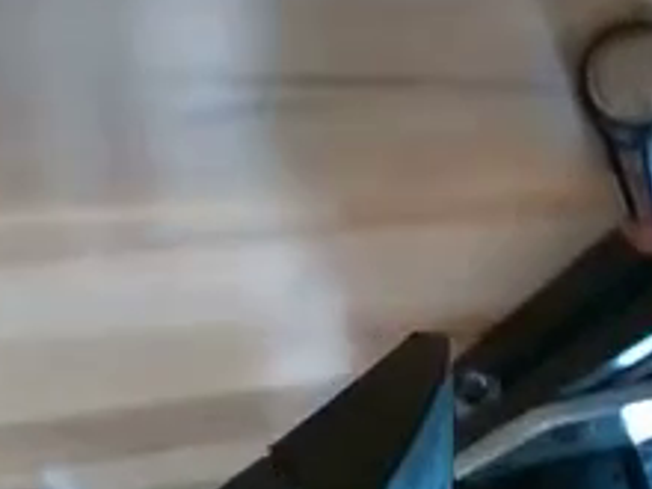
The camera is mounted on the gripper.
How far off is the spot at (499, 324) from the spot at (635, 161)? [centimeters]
9.5 centimeters
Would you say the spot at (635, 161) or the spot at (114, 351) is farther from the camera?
The spot at (114, 351)
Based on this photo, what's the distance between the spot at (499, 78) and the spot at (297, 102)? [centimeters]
2.4 centimeters
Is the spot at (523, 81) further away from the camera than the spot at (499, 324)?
No
